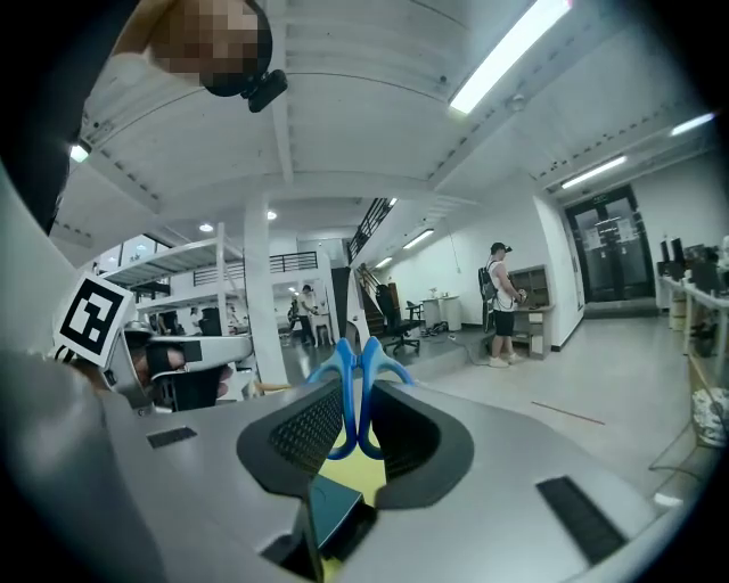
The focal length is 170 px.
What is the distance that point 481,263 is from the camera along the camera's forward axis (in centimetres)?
272.9

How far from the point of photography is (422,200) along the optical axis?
7.516 ft

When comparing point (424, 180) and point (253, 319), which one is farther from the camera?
point (424, 180)

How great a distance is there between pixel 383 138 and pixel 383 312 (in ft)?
7.298

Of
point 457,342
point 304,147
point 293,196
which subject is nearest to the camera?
point 304,147

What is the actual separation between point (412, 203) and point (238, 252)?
2678mm

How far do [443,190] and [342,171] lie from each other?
155.4 cm

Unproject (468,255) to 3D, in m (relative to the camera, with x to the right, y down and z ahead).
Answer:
(2.064, -0.769, 2.972)

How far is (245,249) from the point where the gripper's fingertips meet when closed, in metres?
1.933

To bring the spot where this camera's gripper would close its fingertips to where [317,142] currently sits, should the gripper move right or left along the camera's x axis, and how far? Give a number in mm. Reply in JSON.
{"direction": "left", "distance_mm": 438}

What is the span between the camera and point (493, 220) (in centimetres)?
233.5

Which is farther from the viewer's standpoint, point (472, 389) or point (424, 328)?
point (424, 328)

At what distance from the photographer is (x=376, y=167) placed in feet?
5.954

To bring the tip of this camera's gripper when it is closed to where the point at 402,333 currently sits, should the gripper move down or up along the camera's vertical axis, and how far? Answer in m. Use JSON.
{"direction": "down", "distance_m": 0.515}

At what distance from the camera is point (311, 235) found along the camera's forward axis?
6.160 m

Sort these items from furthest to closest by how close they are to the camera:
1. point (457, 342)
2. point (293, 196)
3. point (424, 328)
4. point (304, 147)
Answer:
point (424, 328), point (457, 342), point (293, 196), point (304, 147)

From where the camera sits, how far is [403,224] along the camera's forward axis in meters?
3.418

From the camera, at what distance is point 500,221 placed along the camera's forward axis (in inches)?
87.42

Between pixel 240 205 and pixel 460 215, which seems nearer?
pixel 240 205

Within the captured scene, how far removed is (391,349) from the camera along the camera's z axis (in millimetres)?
2786

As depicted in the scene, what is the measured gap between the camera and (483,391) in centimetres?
147.1

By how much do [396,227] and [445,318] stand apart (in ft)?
7.275

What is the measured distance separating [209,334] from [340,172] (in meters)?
2.693

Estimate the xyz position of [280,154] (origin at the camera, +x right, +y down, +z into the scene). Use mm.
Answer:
(-751, -1298, 1222)

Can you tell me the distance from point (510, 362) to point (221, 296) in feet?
10.579

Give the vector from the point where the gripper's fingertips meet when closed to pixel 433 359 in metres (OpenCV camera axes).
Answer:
(0.926, 0.779, 1.944)

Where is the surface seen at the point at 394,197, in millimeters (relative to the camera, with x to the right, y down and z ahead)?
(437, -1328, 2121)
